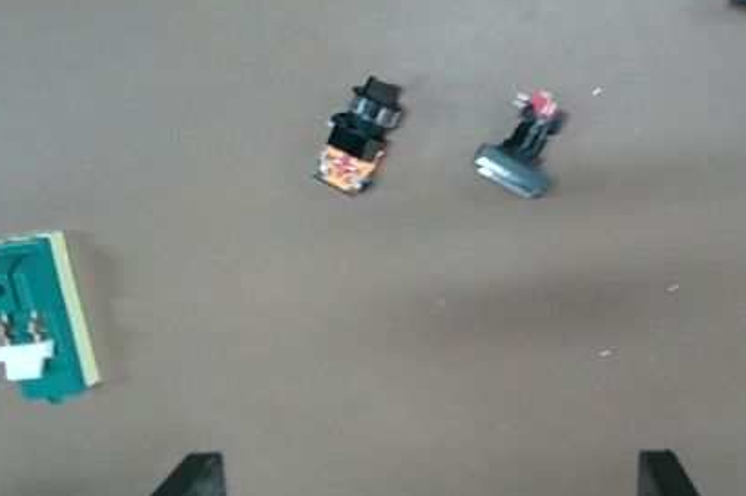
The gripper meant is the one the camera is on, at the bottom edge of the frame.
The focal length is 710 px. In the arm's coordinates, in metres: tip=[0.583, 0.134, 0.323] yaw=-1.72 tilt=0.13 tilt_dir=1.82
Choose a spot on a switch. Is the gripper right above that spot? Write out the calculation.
Switch: pixel (39, 318)
Where the gripper would land: (516, 224)
Error right in the picture ≈ -0.335 m
Error up in the picture ≈ -0.061 m
Picture right, in the arm's axes = (cos(yaw), sin(yaw)) = (cos(-1.72), sin(-1.72)) = (-0.149, -0.989)
Picture up, in the arm's axes = (-sin(yaw), cos(yaw)) = (0.989, -0.149)
Move = error right × picture right + error up × picture up = -0.335 × (-0.149, -0.989) + (-0.061) × (0.989, -0.149) = (-0.010, 0.340) m
New position = tip + move = (0.583, 0.134) + (-0.010, 0.340) = (0.573, 0.474) m
Length of the move = √((-0.010)² + 0.340²) = 0.340 m
Lined up (within 0.02 m)? 0.340 ≥ 0.02, so no
